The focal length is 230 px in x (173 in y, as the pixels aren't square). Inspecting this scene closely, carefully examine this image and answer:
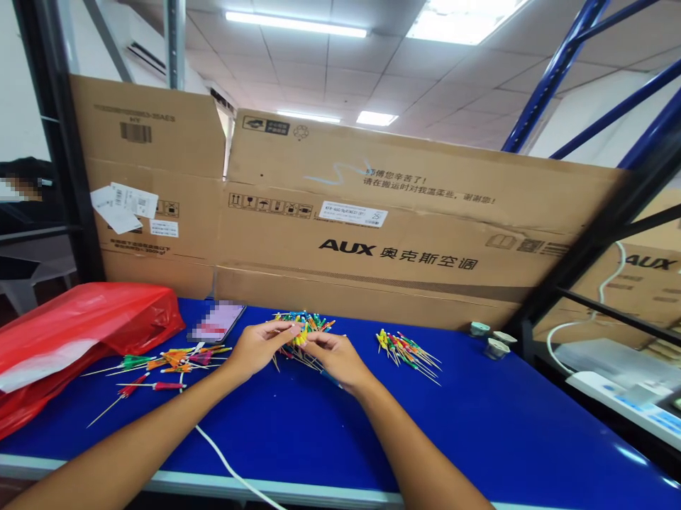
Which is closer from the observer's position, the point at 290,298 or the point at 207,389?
the point at 207,389

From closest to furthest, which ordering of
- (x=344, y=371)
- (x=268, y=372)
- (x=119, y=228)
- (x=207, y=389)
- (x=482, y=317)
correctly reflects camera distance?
(x=207, y=389) → (x=344, y=371) → (x=268, y=372) → (x=119, y=228) → (x=482, y=317)

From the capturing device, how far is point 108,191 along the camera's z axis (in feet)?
1.305

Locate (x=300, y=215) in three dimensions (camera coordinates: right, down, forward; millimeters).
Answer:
(-91, -117, 490)

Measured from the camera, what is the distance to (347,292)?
60.1 cm

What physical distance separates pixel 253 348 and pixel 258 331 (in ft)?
0.113

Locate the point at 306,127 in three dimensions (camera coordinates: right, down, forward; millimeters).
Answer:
(-68, -332, 431)

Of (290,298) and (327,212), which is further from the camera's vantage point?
(290,298)

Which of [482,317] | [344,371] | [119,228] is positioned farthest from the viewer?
[482,317]

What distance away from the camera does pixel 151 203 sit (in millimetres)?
424

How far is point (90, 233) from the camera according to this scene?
1.413 ft

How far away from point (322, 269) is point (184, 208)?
367 millimetres

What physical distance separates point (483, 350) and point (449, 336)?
75 mm

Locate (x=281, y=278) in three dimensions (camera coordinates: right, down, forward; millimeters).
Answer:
(-153, 80, 561)

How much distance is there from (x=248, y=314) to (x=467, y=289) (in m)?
0.569

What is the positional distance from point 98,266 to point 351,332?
68.8 centimetres

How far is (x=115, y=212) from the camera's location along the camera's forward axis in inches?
16.73

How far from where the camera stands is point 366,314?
64.0cm

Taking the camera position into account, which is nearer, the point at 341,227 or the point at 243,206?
the point at 243,206

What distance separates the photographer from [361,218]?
51.8cm

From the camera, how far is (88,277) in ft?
1.594

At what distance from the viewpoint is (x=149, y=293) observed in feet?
1.474

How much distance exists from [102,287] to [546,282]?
3.536ft
